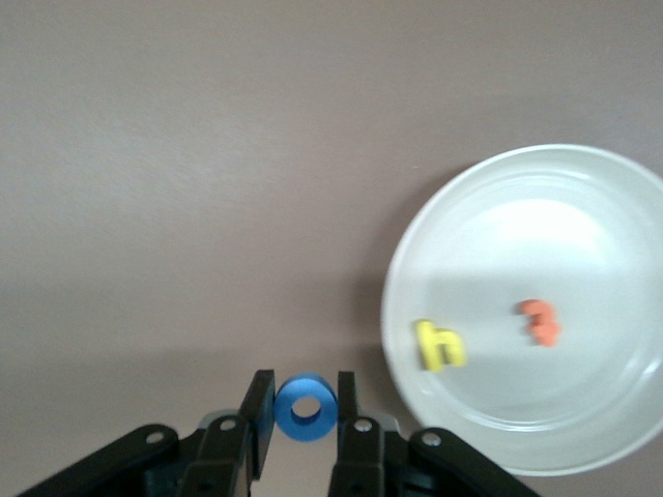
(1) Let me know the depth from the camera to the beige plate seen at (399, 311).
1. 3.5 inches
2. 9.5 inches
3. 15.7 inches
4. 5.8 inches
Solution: 2.
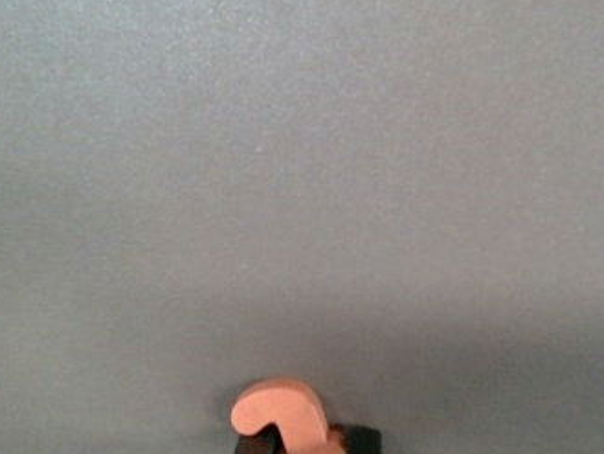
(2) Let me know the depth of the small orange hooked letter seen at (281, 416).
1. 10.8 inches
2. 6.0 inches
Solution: 2.
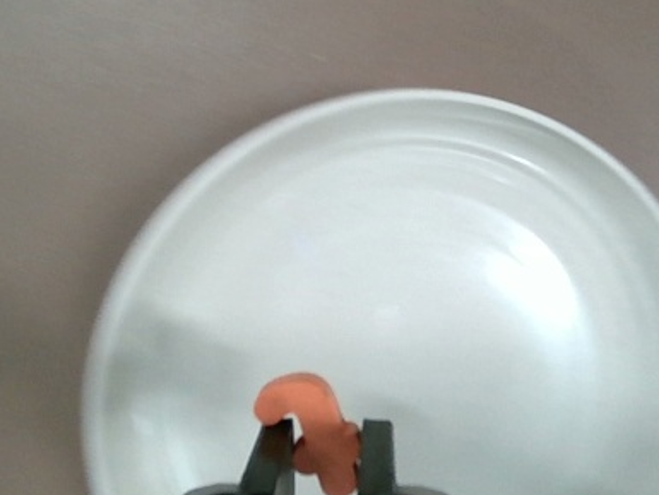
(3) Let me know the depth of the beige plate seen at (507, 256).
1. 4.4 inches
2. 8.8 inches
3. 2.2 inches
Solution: 2.
